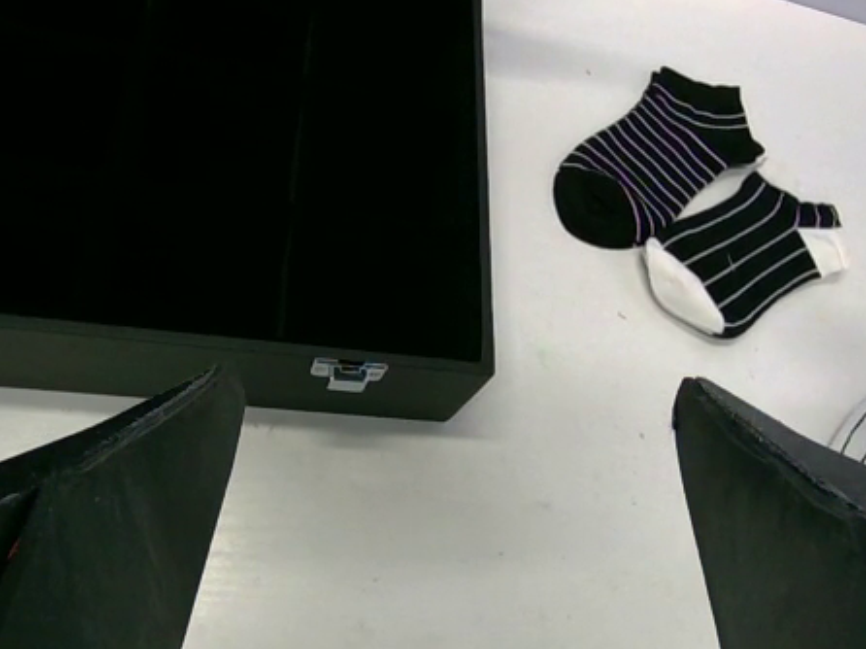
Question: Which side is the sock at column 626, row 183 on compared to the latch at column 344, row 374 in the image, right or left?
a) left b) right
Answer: b

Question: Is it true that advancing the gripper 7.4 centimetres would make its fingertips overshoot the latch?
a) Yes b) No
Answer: b

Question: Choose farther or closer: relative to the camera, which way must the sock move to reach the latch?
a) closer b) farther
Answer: a

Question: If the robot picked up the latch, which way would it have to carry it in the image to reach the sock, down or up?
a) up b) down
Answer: a

